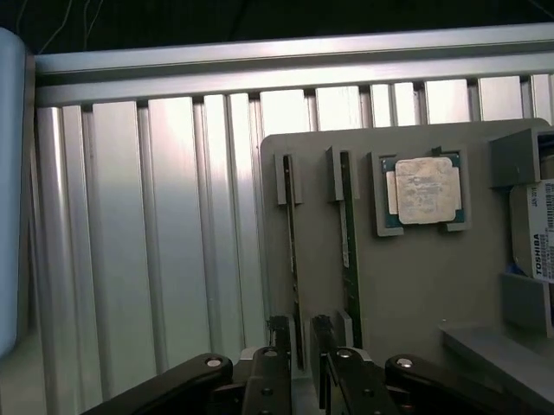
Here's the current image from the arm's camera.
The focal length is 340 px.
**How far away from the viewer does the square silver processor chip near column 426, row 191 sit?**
about 223 millimetres

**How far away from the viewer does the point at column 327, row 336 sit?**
about 123 millimetres

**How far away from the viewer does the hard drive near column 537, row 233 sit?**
about 208 millimetres

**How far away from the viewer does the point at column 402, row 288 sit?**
about 236 millimetres

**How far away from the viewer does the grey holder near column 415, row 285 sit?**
about 236 millimetres

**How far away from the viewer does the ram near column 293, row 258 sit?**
about 230 millimetres

